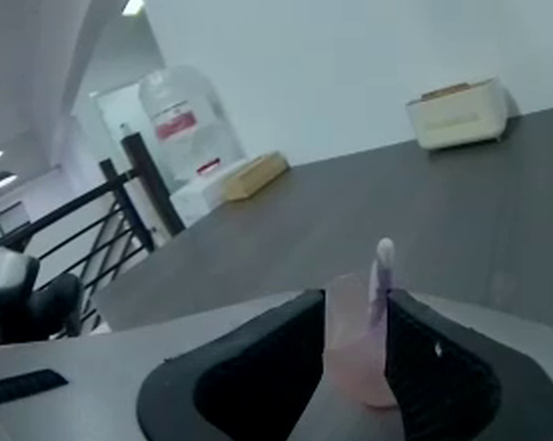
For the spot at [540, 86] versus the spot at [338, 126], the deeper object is the spot at [338, 126].
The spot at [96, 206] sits two hundred eighty-two centimetres from the camera.
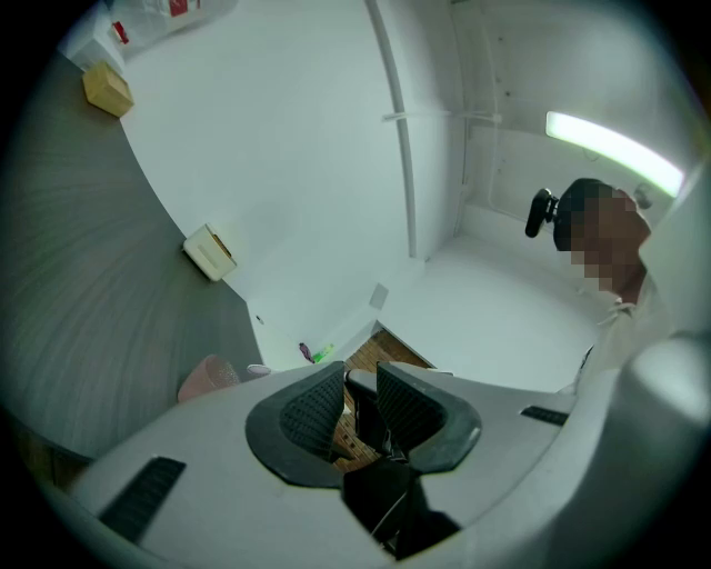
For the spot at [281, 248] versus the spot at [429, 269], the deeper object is the spot at [429, 269].
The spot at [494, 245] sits one hundred fifty-seven centimetres from the camera.
